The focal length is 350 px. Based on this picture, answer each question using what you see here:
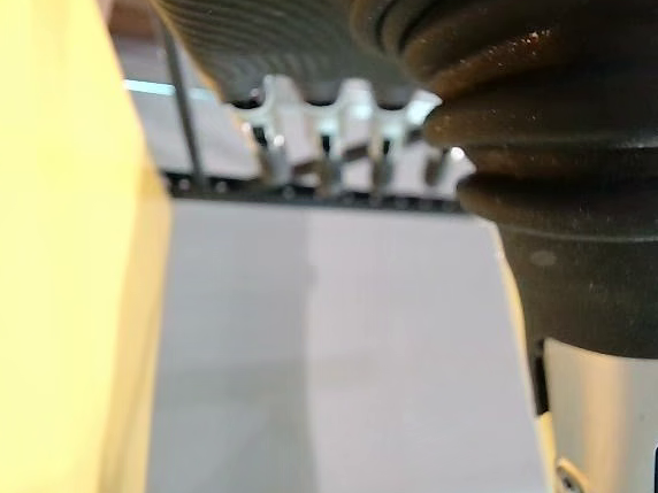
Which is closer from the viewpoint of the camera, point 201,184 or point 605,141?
point 605,141

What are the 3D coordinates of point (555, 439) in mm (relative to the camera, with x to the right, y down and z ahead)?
(55, 47, 81)

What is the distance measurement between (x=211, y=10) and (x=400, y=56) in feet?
0.141

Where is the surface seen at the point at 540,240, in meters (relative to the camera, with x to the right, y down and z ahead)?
(0.040, -0.001, 0.064)

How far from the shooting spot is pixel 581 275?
6.1 centimetres

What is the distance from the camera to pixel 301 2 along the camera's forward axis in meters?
0.071

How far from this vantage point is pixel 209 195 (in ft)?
1.923

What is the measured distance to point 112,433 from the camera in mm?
327

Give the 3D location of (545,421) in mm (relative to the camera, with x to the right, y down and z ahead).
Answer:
(53, 43, 81)

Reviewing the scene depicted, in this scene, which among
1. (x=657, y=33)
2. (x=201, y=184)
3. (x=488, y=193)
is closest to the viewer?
(x=657, y=33)

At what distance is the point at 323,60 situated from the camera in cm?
8.8

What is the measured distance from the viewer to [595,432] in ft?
0.227

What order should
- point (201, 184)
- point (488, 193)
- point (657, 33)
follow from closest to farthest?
point (657, 33), point (488, 193), point (201, 184)

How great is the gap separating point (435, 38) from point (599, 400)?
2.96 inches

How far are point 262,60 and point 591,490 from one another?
12.9 centimetres

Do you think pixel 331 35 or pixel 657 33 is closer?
pixel 657 33

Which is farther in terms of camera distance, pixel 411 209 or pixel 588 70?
pixel 411 209

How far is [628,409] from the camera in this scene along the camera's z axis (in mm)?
61

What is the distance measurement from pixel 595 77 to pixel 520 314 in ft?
0.176

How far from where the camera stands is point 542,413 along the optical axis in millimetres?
88

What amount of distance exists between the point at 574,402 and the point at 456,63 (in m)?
0.073

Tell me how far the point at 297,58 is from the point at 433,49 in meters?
0.039

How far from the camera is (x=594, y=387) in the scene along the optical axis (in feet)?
0.216
